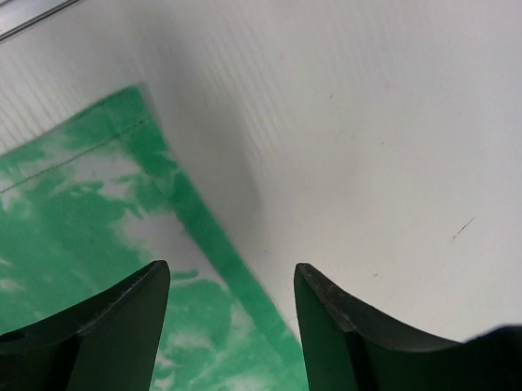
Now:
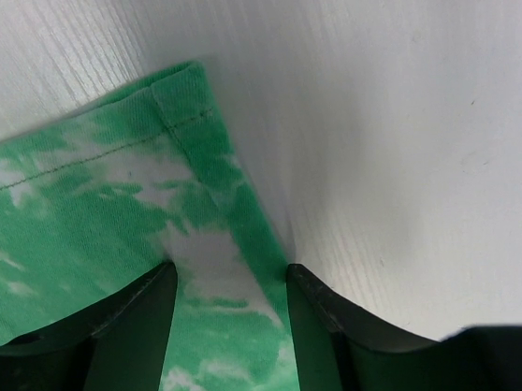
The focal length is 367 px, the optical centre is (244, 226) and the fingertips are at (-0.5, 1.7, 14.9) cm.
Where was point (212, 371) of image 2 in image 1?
[179, 344]
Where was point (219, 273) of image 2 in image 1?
[171, 249]
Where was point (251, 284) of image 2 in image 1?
[198, 255]
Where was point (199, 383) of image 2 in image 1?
[169, 357]
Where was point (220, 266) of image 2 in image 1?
[171, 242]
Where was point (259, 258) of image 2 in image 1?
[201, 231]
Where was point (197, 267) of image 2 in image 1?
[153, 246]
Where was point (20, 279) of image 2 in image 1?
[8, 275]
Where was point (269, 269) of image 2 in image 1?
[211, 240]
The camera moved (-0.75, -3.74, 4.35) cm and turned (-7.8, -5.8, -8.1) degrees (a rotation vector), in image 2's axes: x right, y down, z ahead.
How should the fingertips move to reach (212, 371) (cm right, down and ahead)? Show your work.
Match in image 1: (179, 344)
Lens distortion: small
Without the rotation = (179, 344) rotated by (7.8, 5.8, 8.1) degrees = (206, 283)
Shift in y = 283 - 371 = -88 px
Pixels from centre = 283 - 226 = 57 px
Depth = (focal length * move down - pixels from centre * move ahead) / shift = (367 * (-3.74) - 57 * 4.35) / (-88) = (-1372.58 - 247.95) / (-88) = -1620.53 / (-88) = 18.4 cm
Right of the camera = (x - centre x) * depth / focal length = (212 - 244) * 18.4 / 367 = -1.6 cm
Down from the camera = (y - centre y) * depth / focal length = (371 - 226) * 18.4 / 367 = 7.3 cm
Offset = (right, down, depth) - fingertips = (-1.6, 7.3, 18.4) - (-0.5, 1.7, 14.9) = (-1.1, 5.6, 3.5) cm
Is that point where the fingertips would close? no
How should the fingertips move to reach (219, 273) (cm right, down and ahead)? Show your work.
Match in image 1: (171, 249)
Lens distortion: small
Without the rotation = (171, 249) rotated by (7.8, 5.8, 8.1) degrees = (210, 191)
Shift in y = 191 - 273 = -82 px
Pixels from centre = 191 - 226 = -35 px
Depth = (focal length * move down - pixels from centre * move ahead) / shift = (367 * (-3.74) - (-35) * 4.35) / (-82) = (-1372.58 - (-152.25)) / (-82) = -1220.33 / (-82) = 14.9 cm
Right of the camera = (x - centre x) * depth / focal length = (219 - 244) * 14.9 / 367 = -1.0 cm
Down from the camera = (y - centre y) * depth / focal length = (273 - 226) * 14.9 / 367 = 1.9 cm
Offset = (right, down, depth) - fingertips = (-1.0, 1.9, 14.9) - (-0.5, 1.7, 14.9) = (-0.5, 0.2, 0.0) cm
Is that point where the fingertips would close? yes
